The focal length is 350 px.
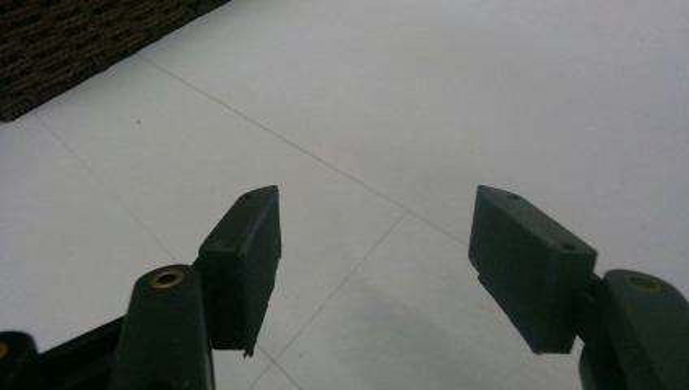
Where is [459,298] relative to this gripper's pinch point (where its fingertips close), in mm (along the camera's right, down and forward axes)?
(40, 35, 36)

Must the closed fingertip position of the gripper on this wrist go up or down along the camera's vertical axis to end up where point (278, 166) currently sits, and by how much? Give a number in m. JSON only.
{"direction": "up", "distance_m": 0.025}

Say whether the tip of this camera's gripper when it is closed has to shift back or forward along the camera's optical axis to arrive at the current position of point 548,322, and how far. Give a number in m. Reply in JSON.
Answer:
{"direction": "back", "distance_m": 0.040}

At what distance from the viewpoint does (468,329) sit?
0.460 ft

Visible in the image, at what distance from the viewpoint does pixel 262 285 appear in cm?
8.5

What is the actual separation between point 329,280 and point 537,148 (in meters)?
0.135

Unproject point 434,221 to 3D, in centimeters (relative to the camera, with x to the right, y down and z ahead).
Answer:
(4.5, 1.3, 17.3)

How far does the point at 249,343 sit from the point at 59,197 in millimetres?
206

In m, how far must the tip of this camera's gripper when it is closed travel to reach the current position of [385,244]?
0.059

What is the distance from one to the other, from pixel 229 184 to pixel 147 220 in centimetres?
4.8

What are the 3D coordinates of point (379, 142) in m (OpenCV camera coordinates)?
(0.022, -0.032, 0.210)

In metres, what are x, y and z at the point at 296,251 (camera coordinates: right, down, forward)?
(-0.023, 0.027, 0.172)

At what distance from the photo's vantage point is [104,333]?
6.3cm

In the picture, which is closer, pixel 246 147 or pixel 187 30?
pixel 246 147

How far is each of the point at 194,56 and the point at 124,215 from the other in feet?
0.531

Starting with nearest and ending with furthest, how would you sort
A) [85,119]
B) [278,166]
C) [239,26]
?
[278,166] → [85,119] → [239,26]

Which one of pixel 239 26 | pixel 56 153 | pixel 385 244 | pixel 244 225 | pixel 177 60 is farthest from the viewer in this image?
pixel 239 26

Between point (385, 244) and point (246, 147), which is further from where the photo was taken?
point (246, 147)

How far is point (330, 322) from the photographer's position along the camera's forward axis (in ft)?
0.487

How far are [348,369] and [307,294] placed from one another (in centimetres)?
3.6

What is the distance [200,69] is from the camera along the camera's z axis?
282 mm

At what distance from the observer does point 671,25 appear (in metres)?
0.247

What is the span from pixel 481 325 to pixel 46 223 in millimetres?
236

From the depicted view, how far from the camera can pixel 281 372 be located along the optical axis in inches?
5.45

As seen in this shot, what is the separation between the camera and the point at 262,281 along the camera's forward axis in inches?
3.33

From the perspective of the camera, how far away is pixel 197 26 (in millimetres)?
328

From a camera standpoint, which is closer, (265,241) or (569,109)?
(265,241)
